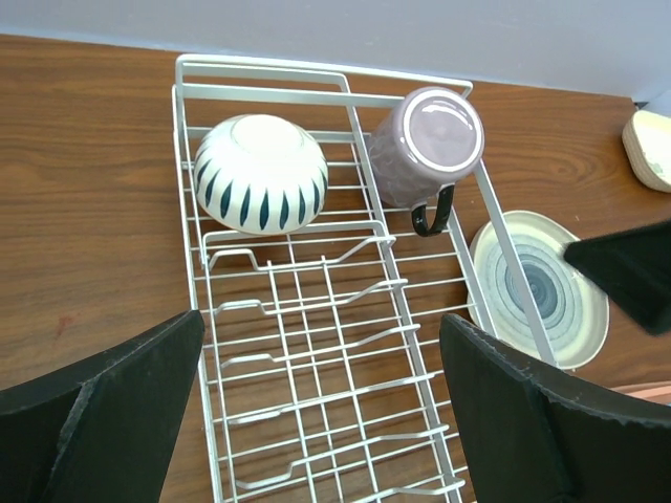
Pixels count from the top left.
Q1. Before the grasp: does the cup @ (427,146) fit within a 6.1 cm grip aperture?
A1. No.

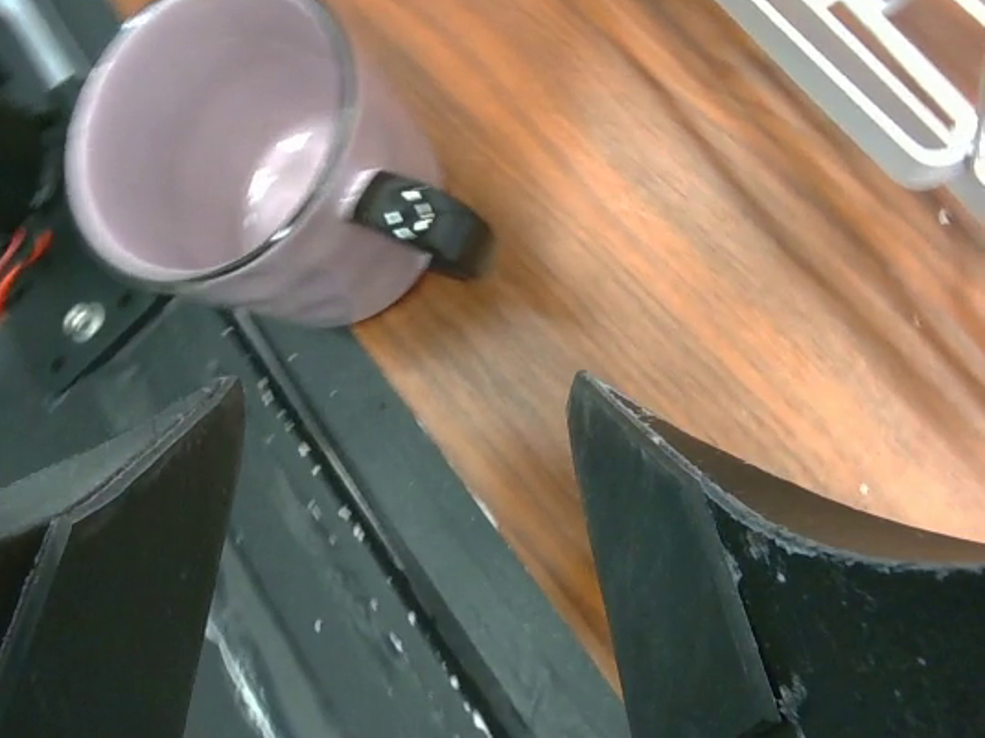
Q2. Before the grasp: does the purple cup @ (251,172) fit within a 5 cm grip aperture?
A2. No.

